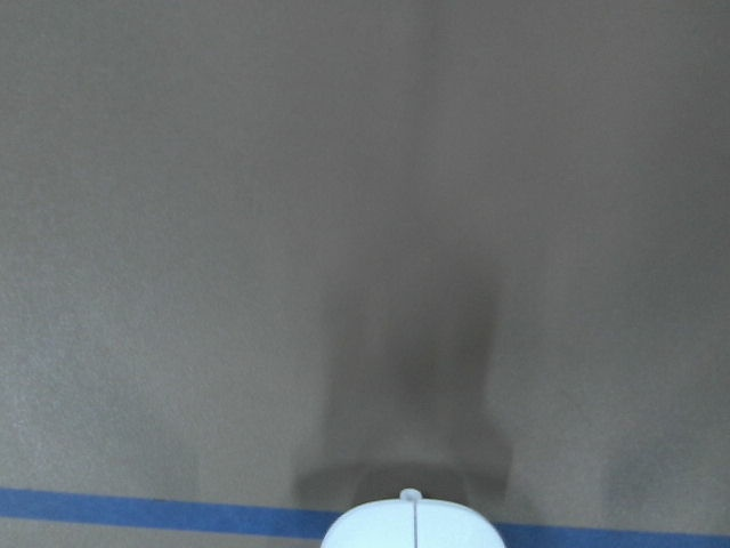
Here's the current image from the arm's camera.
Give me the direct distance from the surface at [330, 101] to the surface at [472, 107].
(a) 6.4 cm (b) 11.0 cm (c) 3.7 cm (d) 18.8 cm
(c) 3.7 cm
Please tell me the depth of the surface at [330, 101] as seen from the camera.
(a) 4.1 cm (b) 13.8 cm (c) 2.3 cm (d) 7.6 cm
(b) 13.8 cm
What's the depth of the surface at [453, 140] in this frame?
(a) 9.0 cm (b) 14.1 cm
(b) 14.1 cm
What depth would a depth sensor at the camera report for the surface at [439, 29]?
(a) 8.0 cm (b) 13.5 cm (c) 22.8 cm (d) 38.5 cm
(b) 13.5 cm
